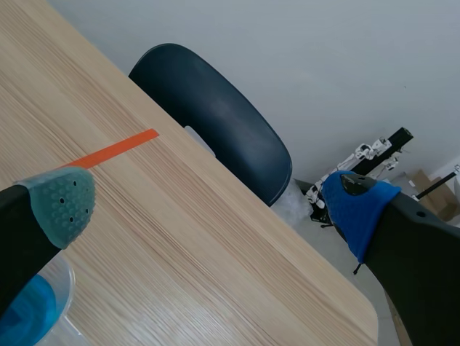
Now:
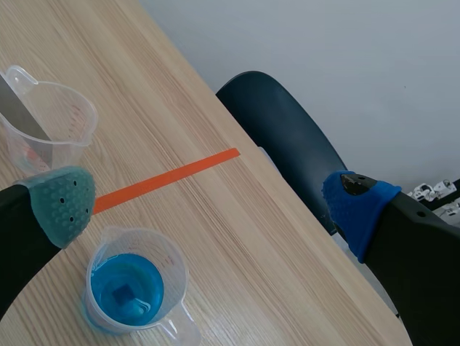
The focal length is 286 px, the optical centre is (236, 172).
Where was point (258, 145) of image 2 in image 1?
[181, 123]
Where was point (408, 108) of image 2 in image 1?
[339, 71]
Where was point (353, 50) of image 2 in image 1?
[277, 17]
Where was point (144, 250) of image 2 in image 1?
hidden
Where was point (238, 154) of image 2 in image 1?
[157, 134]
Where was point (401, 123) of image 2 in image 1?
[335, 87]
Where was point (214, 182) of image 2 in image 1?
[128, 168]
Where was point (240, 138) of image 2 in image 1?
[158, 117]
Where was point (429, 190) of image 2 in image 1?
[368, 149]
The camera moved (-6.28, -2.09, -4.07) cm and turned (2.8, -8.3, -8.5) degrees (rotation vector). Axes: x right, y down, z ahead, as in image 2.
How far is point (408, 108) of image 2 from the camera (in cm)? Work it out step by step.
In image 1: (339, 71)
Lens distortion: small
With the camera's turn undone = (339, 71) rotated by (-2.8, 8.3, 8.5) degrees = (401, 100)
Parallax in y = 100 − 108 = -8 px, too small to triangulate
Depth by eye ≈ 126.8 cm
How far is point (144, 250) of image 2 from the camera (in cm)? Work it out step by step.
In image 1: hidden, so can't triangulate
Depth by eye ≈ 31.4 cm
